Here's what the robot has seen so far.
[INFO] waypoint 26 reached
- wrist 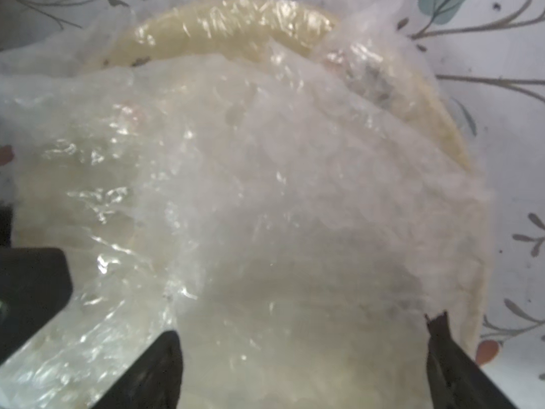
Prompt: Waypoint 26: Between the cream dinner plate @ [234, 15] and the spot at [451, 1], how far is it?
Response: The 3D distance between the spot at [451, 1] and the cream dinner plate @ [234, 15] comes to 77 mm.

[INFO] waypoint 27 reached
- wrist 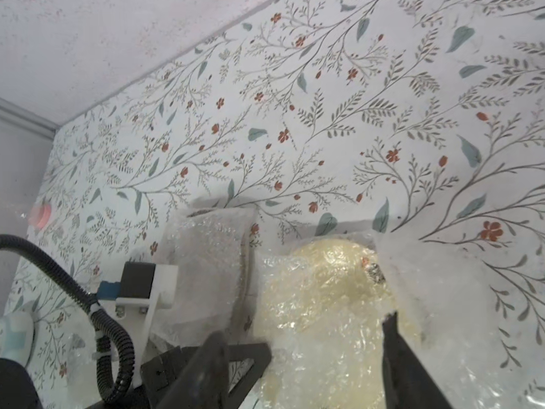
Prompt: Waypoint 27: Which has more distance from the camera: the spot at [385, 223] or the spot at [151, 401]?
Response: Looking at the spot at [151, 401] and the spot at [385, 223], the one further back is the spot at [385, 223].

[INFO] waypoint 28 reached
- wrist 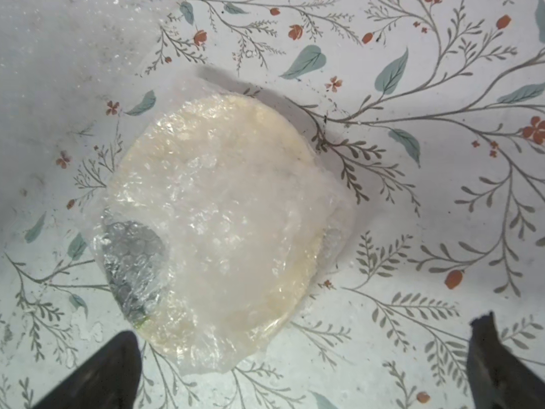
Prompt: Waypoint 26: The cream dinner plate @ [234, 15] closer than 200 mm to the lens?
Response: yes

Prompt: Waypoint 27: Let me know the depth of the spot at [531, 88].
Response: Measured from the camera, the spot at [531, 88] is 264 mm away.

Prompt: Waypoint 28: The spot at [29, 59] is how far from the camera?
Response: The distance between the lens and the spot at [29, 59] is 315 mm.

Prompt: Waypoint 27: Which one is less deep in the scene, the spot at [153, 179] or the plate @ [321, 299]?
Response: Looking at the spot at [153, 179] and the plate @ [321, 299], the camera sits closer to the plate @ [321, 299].

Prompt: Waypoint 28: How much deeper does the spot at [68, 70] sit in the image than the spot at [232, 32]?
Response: Behind the spot at [232, 32], at a greater camera distance, sits the spot at [68, 70], by 46 mm.

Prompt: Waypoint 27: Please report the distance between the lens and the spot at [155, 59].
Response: The spot at [155, 59] appears at a camera distance of 657 mm.

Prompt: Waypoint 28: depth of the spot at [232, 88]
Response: The camera is separated from the spot at [232, 88] by 248 mm.

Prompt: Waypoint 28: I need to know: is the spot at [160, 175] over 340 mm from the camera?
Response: no

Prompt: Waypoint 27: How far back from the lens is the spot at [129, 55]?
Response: The depth of the spot at [129, 55] is 668 mm.

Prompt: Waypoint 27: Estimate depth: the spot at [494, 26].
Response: The spot at [494, 26] appears at a camera distance of 294 mm.

